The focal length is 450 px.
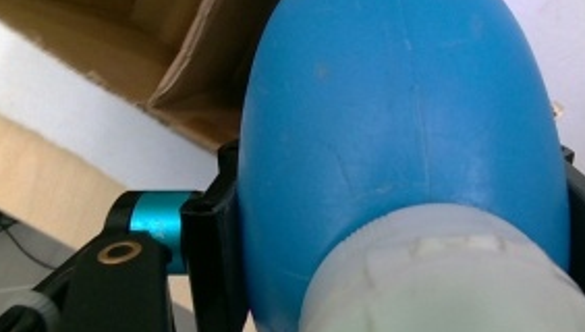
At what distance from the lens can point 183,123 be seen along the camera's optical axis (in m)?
0.20

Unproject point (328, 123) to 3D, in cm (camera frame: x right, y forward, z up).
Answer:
(0.6, 7.8, 0.7)

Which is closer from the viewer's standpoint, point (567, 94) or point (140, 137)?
point (567, 94)

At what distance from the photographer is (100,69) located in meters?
0.21

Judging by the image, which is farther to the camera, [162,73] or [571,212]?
[162,73]

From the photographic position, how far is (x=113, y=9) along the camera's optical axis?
0.33 m

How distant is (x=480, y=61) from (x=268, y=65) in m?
0.04

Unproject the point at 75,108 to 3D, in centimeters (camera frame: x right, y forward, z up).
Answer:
(-17.1, 38.4, 4.6)

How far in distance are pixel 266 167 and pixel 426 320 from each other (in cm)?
4.2

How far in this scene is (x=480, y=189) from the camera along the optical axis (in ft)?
0.24

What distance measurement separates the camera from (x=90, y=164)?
1.340 feet

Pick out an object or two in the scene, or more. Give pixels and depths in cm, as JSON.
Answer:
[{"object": "cardboard divider", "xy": [196, 42], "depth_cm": 19.0}, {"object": "white cap", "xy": [451, 322], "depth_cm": 5.0}]

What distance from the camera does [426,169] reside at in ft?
0.24

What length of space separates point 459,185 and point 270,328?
44 mm

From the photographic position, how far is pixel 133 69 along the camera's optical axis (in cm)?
24.2

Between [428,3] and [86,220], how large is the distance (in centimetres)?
40.3

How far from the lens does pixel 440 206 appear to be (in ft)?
0.22

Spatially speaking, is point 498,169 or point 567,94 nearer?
point 498,169
